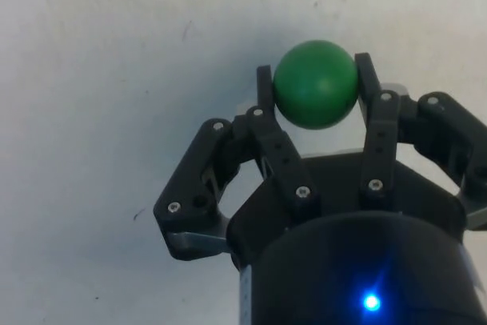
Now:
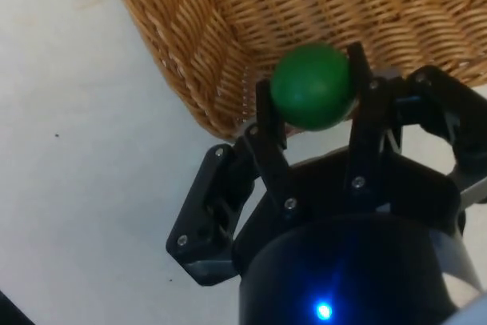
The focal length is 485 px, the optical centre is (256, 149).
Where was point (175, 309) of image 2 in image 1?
out of view
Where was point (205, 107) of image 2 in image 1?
out of view
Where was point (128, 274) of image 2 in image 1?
out of view
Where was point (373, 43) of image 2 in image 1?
out of view
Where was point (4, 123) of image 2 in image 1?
out of view
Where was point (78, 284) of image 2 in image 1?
out of view
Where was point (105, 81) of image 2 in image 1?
out of view
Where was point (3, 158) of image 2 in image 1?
out of view
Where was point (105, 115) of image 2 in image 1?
out of view
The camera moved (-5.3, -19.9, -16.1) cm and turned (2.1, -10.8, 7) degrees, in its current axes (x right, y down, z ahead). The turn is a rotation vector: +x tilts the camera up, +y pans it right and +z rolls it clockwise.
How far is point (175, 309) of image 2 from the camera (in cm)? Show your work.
Same point in image 1: out of view, so can't triangulate
Depth ≈ 50.2 cm
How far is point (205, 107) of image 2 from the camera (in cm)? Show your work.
Same point in image 1: out of view, so can't triangulate
Depth ≈ 29.1 cm
